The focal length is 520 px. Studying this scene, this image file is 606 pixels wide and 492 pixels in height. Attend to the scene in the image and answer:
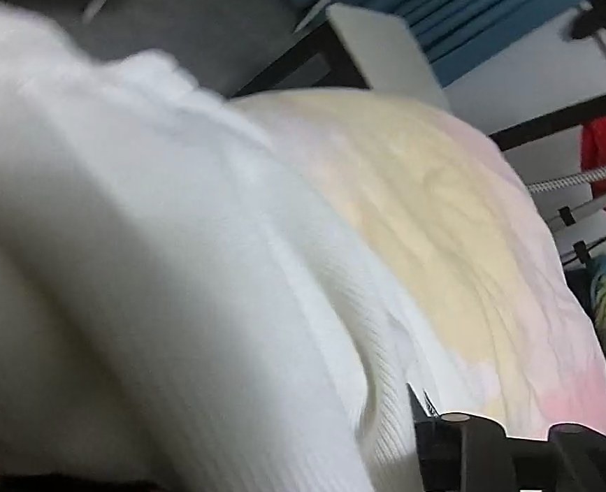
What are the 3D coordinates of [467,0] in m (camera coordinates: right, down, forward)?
(0.528, -0.823, 1.531)

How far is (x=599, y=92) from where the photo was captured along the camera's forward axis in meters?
1.474

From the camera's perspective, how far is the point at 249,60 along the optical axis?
1535mm

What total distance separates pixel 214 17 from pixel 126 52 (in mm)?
420

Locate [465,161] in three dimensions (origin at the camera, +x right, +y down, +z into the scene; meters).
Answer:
(0.146, -0.078, 0.454)

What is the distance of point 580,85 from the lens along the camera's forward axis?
150.6 cm

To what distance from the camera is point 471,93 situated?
1.726m

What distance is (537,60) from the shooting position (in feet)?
5.132

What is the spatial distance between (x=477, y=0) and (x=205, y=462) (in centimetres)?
177.0

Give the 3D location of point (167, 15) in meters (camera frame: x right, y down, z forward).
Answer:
(-0.396, -0.658, 1.350)

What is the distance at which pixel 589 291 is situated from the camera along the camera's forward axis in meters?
1.410

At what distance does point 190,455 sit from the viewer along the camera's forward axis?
6.5 centimetres

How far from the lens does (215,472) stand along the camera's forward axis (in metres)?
0.065

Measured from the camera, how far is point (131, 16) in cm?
123.9
